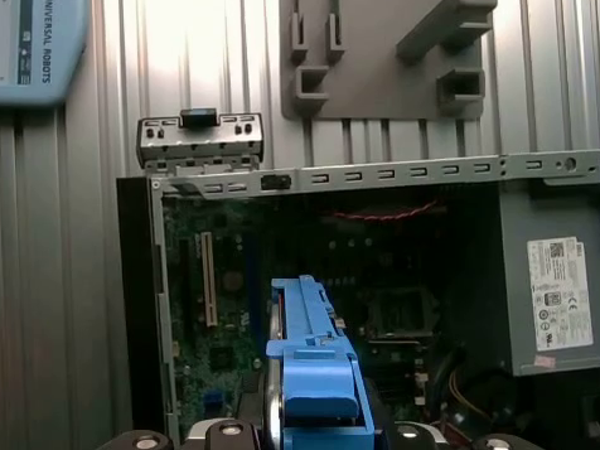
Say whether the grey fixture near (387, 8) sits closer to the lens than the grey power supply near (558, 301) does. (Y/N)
N
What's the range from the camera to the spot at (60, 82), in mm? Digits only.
428
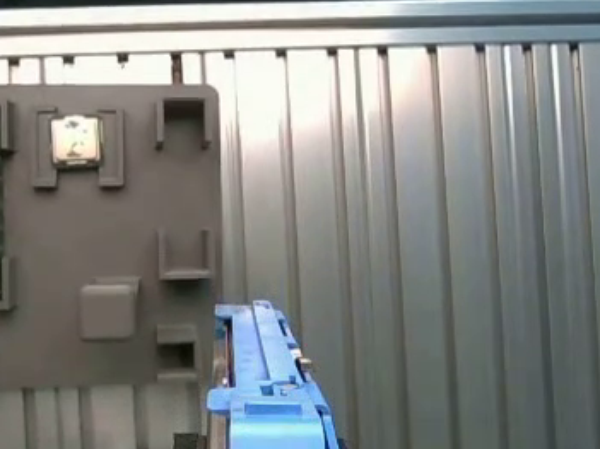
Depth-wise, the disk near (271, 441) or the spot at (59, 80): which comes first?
disk near (271, 441)
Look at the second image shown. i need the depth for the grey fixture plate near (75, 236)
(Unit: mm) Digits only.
471
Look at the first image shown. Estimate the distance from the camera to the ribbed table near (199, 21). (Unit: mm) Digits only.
480
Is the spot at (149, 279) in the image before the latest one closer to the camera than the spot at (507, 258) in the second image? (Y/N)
Y
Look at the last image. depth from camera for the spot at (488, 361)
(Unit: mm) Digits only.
544
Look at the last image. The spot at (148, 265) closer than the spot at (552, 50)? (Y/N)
Y
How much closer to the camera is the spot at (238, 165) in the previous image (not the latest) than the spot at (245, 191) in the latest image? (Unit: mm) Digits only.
145
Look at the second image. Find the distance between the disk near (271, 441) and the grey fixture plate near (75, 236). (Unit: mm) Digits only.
388
